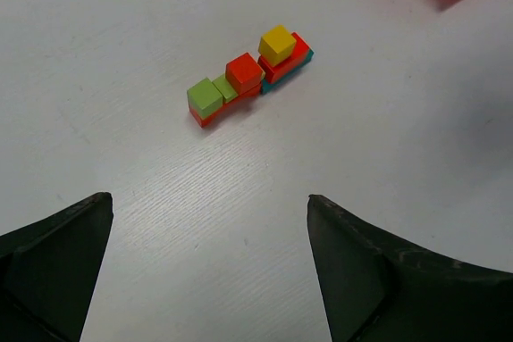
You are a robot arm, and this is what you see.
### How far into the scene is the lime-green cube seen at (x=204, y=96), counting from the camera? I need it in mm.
About 328 mm.

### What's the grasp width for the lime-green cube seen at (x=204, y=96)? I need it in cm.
About 3 cm.

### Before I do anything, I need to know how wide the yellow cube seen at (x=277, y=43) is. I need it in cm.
About 3 cm.

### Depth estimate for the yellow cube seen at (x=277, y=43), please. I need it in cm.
About 33 cm.

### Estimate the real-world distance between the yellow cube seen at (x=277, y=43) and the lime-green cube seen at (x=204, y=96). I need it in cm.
About 9 cm.

